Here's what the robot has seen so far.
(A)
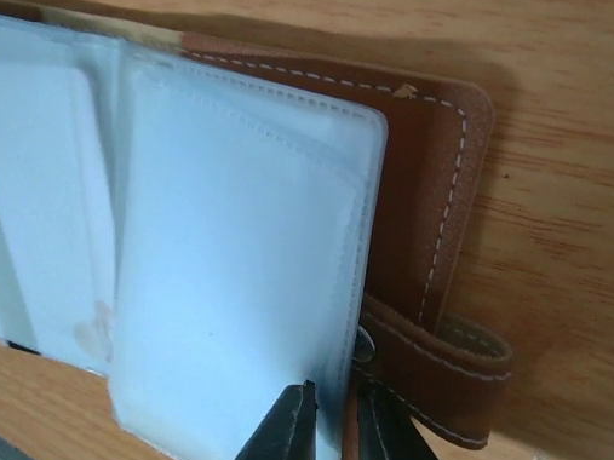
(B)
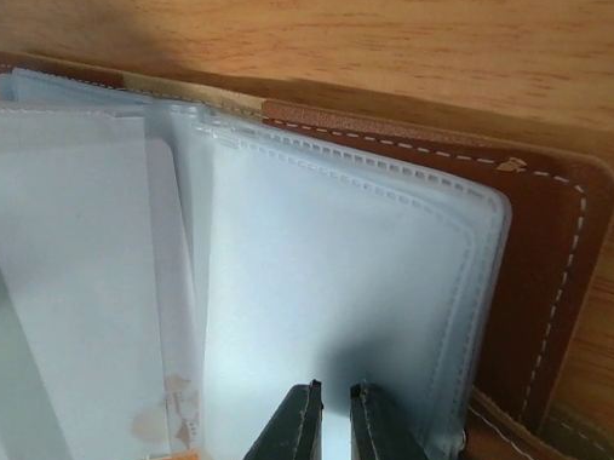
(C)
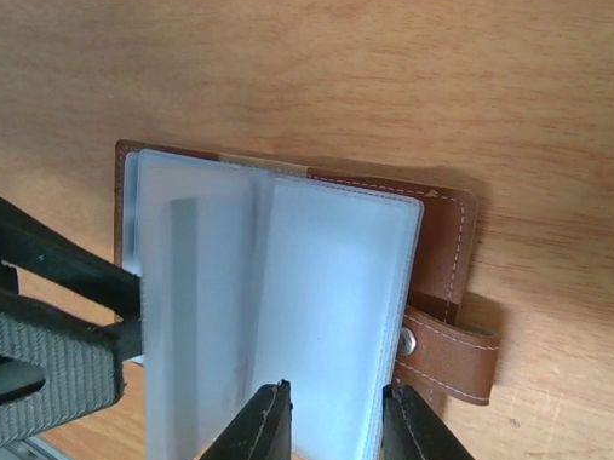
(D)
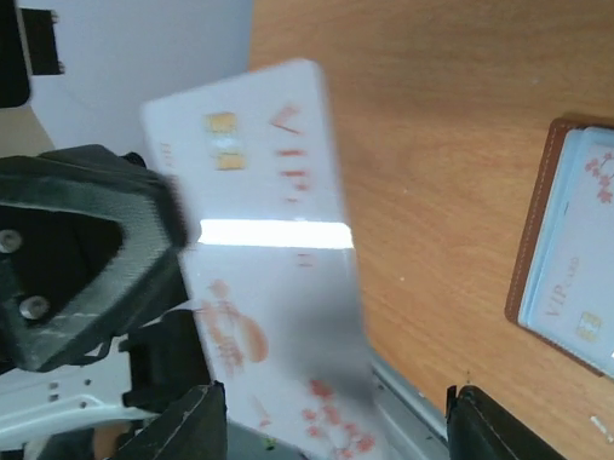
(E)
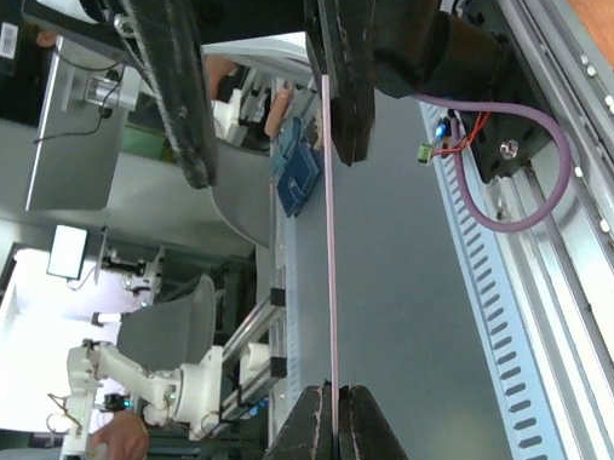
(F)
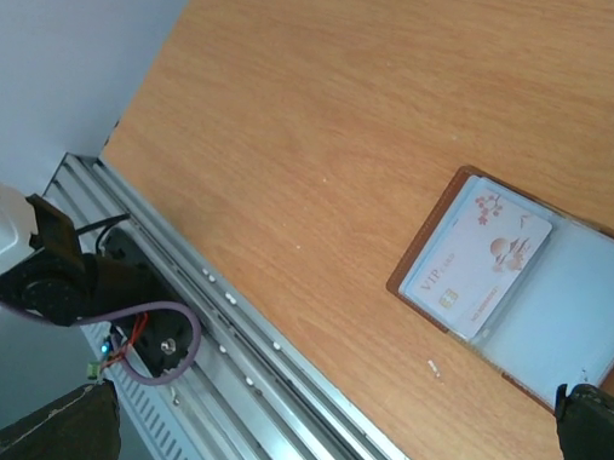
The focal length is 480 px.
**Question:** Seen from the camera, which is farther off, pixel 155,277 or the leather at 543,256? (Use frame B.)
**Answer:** Pixel 155,277 is farther.

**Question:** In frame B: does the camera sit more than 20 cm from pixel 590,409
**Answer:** No.

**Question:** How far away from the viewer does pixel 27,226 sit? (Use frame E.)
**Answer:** That's 338.0 cm.

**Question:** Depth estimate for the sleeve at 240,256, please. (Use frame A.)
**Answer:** Depth: 9.2 cm.

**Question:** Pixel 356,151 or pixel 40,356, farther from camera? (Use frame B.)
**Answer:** That's pixel 40,356.

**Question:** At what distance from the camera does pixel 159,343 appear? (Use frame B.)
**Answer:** It's about 11.1 cm away.

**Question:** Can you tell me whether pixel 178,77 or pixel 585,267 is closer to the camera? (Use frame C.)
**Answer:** Pixel 585,267, by the look of it.

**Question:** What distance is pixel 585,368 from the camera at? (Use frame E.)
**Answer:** Estimated at 26.6 cm.

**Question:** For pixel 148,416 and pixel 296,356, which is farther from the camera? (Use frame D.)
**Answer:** I'd go with pixel 148,416.

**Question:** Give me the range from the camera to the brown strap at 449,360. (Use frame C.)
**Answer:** About 13.5 cm from the camera.

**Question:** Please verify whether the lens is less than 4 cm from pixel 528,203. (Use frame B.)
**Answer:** No.

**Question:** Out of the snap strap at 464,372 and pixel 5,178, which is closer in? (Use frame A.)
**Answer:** The snap strap at 464,372 is closest.

